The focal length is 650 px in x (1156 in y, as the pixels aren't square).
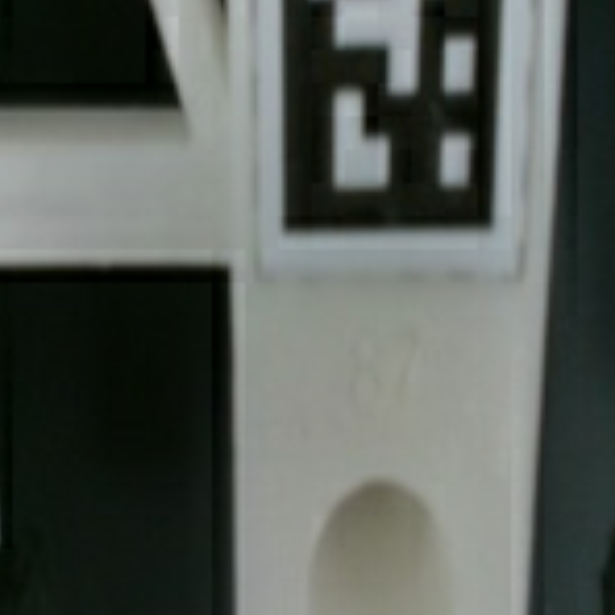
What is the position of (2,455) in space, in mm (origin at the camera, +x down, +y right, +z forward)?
(12, -45, 97)

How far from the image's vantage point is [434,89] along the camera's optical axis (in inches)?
2.39

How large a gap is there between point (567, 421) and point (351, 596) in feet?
0.131

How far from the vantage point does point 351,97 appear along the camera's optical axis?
6.1cm

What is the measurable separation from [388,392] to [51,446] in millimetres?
55

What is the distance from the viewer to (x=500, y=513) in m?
0.069

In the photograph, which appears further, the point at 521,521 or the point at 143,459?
the point at 143,459

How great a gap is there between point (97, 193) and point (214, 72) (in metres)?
0.015

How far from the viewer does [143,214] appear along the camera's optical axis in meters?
0.072

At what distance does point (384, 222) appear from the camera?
0.063 m

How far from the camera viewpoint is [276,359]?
66mm

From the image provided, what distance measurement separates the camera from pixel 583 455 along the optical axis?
0.323 feet

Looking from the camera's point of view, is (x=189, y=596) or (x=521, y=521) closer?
(x=521, y=521)

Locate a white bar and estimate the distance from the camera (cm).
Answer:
(380, 284), 6.4 cm

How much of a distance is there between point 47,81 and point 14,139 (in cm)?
1.7

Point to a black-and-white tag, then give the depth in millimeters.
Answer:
(388, 27), 60 millimeters

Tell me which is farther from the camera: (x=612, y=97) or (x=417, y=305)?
(x=612, y=97)

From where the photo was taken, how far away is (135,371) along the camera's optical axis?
95 mm

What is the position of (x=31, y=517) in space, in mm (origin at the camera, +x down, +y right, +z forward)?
(18, -42, 99)
